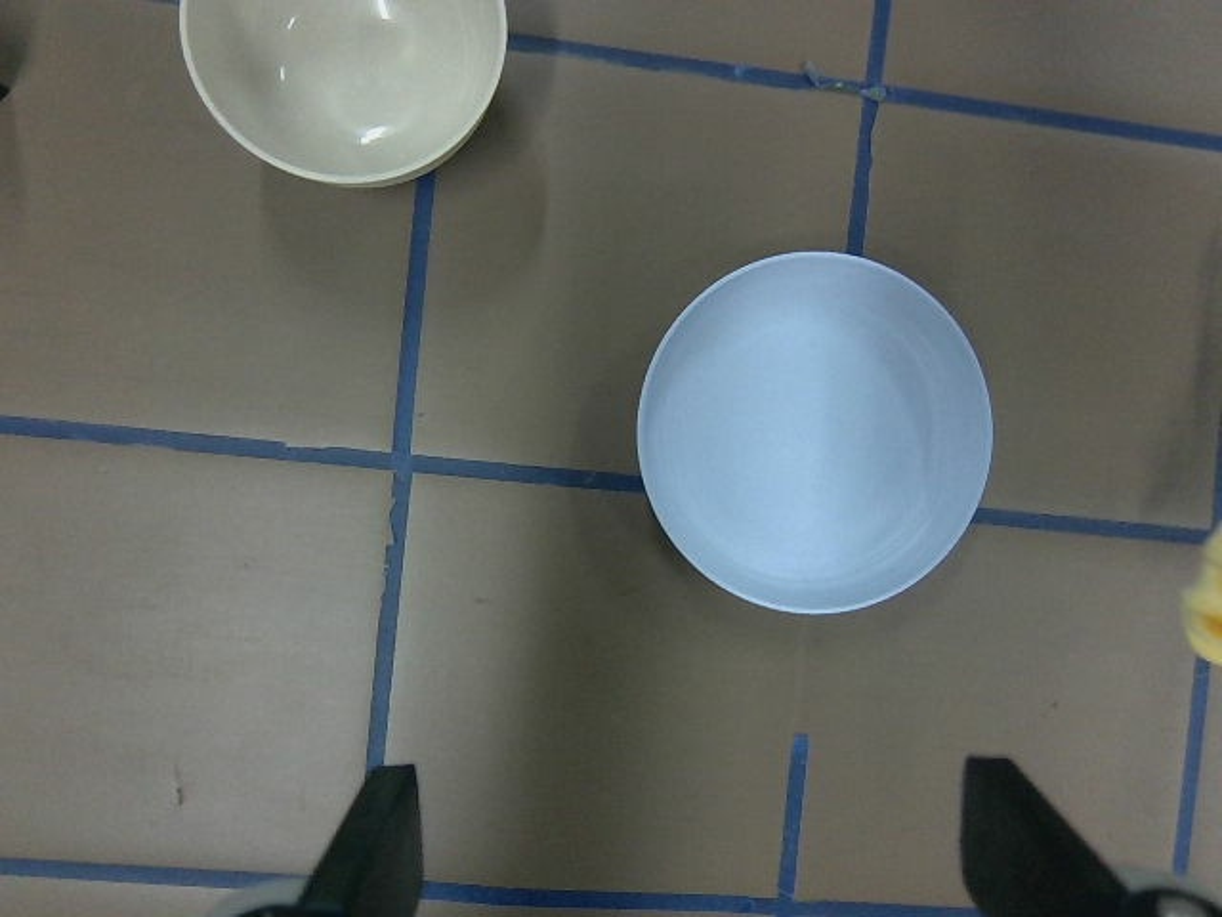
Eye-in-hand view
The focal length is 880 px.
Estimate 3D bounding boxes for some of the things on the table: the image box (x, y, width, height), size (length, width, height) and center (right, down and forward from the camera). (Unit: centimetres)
1. white bowl: [638, 252, 355, 361]; [19.8, 19.7, 2.2]; [11.7, -1.4, 51.0] cm

